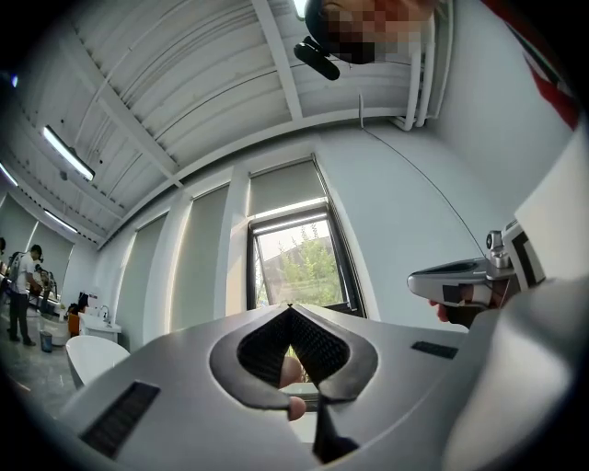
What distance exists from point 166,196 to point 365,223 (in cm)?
250.0

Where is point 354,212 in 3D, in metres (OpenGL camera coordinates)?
(0.348, 0.132, -0.745)

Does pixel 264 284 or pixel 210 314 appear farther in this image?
pixel 264 284

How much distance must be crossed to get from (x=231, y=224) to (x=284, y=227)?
464 millimetres

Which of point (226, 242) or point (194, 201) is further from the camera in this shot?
point (194, 201)

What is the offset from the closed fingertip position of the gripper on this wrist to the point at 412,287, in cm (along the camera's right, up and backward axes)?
(14.2, -1.1, -2.7)

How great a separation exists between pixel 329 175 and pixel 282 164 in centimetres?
67.9

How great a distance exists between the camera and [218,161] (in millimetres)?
1490

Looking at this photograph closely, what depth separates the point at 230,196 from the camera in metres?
1.07

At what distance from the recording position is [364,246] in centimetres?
64.8

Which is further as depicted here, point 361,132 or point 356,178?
point 361,132

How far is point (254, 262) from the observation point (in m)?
1.08

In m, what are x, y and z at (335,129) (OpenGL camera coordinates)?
(0.449, 1.149, -1.240)

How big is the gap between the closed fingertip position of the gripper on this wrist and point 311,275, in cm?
110.4

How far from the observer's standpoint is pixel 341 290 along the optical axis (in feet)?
3.56

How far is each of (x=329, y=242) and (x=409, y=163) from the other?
3.068 feet

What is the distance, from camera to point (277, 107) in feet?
3.55

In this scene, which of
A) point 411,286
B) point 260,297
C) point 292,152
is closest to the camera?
point 411,286

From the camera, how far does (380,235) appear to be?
2.139 ft

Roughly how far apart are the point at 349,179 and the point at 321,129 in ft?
2.97

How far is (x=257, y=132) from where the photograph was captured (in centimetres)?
117.5

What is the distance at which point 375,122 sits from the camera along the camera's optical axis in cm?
118.8

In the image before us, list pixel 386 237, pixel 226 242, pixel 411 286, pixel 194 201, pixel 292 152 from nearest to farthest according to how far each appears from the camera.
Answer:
pixel 411 286 → pixel 386 237 → pixel 226 242 → pixel 292 152 → pixel 194 201

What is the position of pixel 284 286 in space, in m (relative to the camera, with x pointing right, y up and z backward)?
(-0.077, -0.451, -1.192)

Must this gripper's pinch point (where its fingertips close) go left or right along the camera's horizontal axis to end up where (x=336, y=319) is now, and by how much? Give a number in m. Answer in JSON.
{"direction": "right", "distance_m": 0.021}

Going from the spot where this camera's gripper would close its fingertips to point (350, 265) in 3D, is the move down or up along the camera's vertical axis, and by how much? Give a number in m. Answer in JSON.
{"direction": "down", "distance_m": 0.134}

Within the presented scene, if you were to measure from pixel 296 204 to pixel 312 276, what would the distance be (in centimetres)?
62.9
